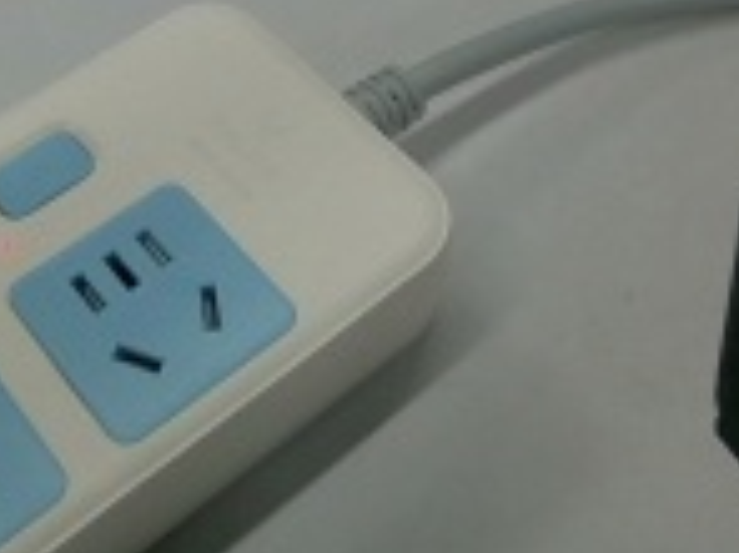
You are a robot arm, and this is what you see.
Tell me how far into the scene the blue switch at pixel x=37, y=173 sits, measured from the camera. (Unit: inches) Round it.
around 7 inches
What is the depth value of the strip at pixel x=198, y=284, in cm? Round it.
around 17 centimetres
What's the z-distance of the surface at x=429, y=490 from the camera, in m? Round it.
around 0.19 metres
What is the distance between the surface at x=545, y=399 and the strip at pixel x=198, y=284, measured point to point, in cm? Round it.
around 7 centimetres
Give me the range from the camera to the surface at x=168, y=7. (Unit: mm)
around 238 millimetres
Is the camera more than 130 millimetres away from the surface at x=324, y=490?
yes
